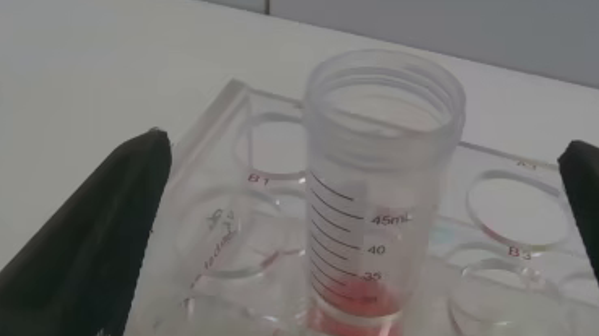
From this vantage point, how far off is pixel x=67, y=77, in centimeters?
31.3 cm
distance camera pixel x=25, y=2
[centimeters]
38.0 cm
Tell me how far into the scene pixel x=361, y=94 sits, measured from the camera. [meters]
0.309 m
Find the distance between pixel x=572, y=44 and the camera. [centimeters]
31.6 cm
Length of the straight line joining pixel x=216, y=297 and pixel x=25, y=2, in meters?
0.290 m
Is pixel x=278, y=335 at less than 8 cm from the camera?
no
